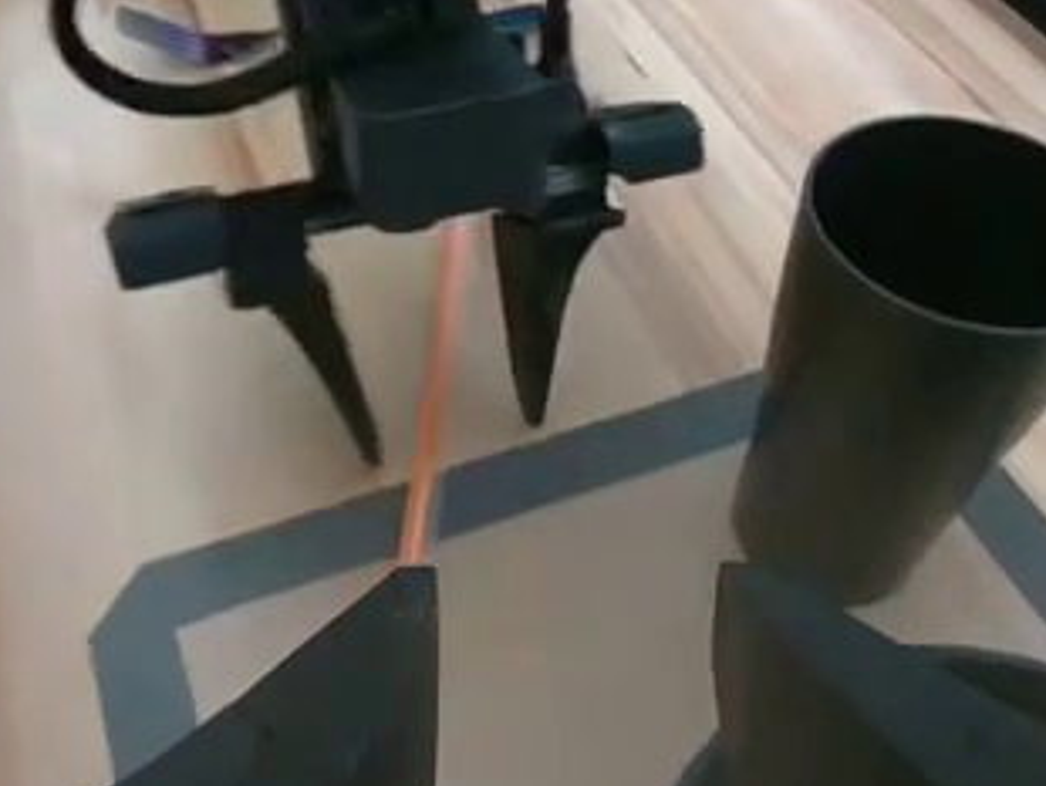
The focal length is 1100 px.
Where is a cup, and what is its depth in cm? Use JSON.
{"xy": [936, 345], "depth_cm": 23.3}
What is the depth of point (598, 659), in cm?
32.2
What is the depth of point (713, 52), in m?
0.52
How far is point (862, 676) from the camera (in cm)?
7.9
